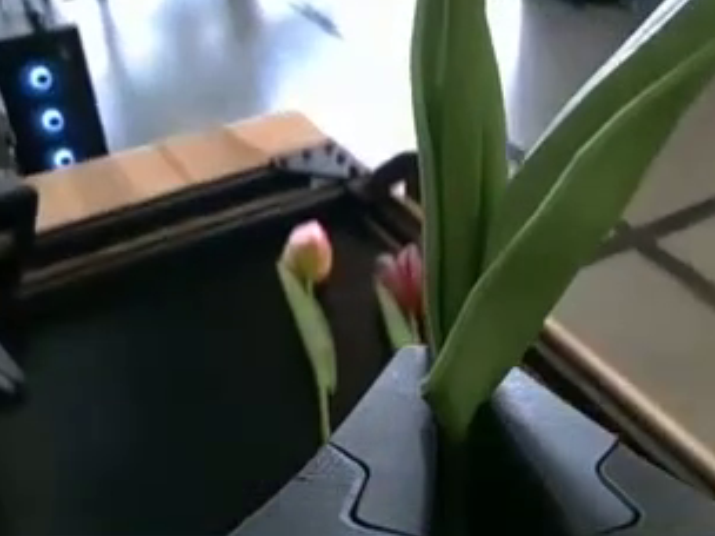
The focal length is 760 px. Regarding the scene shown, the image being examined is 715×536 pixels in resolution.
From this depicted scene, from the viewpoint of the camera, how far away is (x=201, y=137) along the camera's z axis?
692 mm

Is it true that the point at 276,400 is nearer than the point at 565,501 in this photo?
No

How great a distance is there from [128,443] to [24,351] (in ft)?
0.35

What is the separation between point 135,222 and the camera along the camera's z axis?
56.6 cm

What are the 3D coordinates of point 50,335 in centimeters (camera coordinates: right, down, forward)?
(-19.3, 4.2, 49.3)

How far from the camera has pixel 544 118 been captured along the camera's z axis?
246.6 centimetres

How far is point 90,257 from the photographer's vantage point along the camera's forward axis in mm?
537

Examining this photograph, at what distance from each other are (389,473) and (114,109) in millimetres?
2705

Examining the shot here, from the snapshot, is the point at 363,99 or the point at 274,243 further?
the point at 363,99

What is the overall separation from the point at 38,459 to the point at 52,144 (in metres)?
1.77

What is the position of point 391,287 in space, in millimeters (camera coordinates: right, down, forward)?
(22, 13, 493)

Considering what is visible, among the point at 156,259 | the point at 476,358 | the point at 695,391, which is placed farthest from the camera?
the point at 695,391

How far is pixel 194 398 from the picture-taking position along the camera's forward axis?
446 mm

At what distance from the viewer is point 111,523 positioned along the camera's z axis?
384mm

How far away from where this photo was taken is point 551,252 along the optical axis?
0.09 meters

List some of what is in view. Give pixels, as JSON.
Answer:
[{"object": "stem", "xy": [462, 99]}]

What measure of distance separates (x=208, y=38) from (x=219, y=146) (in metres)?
2.56

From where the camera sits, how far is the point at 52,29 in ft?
6.16
